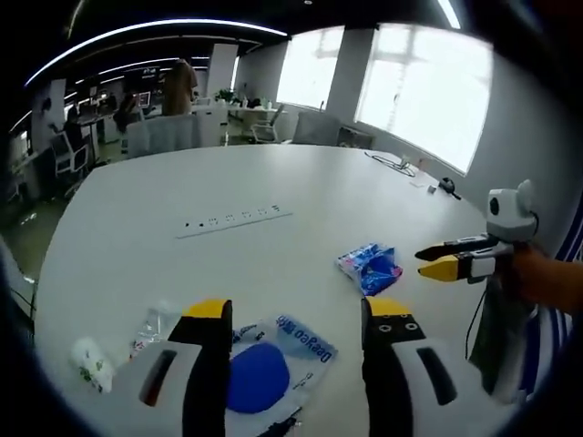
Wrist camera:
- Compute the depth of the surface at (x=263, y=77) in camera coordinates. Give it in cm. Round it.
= 419
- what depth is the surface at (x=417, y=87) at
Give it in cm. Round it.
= 159
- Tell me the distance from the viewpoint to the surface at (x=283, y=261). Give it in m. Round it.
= 0.36
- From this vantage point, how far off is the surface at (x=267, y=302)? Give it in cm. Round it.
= 28
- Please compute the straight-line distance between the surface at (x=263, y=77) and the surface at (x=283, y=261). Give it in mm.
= 5528
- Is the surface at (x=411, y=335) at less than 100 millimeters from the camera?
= yes
